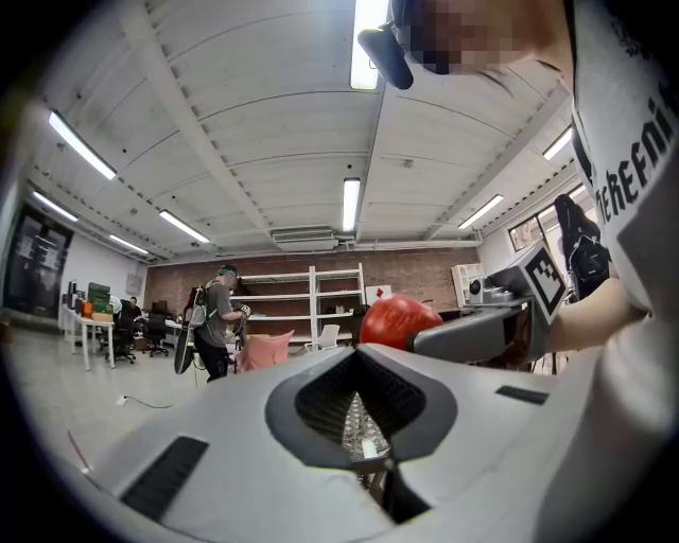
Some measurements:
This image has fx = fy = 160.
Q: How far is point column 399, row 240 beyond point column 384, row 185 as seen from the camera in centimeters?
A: 181 cm
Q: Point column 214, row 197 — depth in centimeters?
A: 208 cm
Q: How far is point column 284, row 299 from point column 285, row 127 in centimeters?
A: 301 cm
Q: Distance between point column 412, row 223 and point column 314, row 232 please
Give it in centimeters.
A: 221 cm
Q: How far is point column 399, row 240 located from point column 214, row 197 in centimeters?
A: 414 cm
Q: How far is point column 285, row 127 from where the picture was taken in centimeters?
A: 130 cm
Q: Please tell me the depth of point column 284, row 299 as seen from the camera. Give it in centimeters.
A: 331 cm
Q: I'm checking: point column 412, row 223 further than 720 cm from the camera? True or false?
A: false
